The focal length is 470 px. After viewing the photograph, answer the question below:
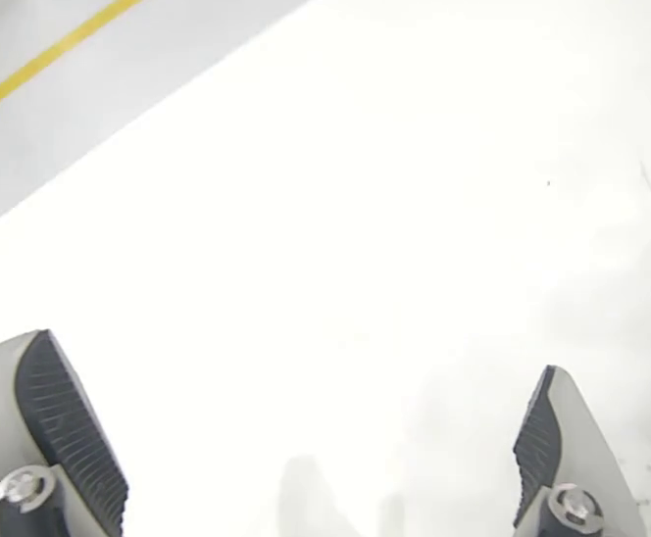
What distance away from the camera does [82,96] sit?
62.13 inches

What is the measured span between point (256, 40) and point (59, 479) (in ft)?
1.304

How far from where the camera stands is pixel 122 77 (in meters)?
1.584

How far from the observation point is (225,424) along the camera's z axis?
0.867 feet

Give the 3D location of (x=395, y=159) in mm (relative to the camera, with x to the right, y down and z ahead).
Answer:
(46, -71, 324)

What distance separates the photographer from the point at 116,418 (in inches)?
10.96

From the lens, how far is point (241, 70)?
0.393 metres

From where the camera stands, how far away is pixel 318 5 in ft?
1.334

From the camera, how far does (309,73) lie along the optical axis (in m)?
0.374

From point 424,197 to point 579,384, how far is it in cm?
14.4

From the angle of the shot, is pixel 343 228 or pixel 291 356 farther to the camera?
pixel 343 228

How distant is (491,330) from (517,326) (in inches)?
0.55

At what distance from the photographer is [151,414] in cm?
27.6

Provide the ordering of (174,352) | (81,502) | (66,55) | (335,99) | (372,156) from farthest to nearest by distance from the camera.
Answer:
(66,55), (335,99), (372,156), (174,352), (81,502)

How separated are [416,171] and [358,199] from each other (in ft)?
0.134

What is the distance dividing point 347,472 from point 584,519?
18.1cm

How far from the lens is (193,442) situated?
0.863ft

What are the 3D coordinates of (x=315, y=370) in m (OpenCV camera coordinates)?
(-0.006, 0.059, 0.269)

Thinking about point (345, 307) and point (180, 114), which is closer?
point (345, 307)

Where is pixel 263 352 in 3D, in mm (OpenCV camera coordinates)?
(-38, 50, 280)

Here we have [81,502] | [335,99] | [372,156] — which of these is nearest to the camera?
[81,502]

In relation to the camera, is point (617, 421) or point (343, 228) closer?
point (617, 421)

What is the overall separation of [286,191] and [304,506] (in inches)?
7.97
